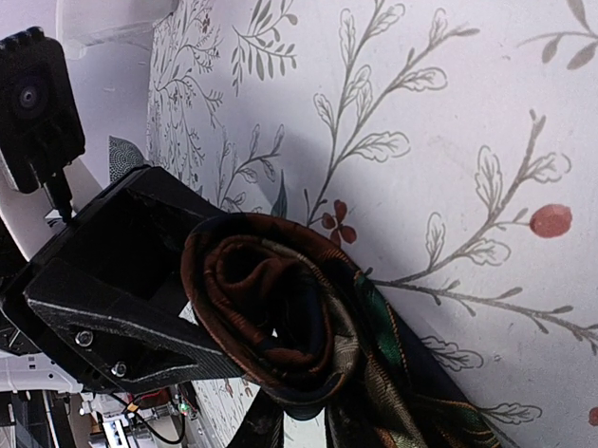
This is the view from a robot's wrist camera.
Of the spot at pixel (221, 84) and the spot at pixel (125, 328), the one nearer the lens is the spot at pixel (125, 328).
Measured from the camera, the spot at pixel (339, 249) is 3.6 in away.
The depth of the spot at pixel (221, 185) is 6.6 in.
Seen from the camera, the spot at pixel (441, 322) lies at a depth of 2.6 in.
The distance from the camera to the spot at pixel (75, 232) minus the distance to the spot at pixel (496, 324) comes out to 2.1 in.
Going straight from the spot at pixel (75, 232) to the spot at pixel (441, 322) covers 5.1 in.
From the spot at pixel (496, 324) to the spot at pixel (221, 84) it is 6.3 in.
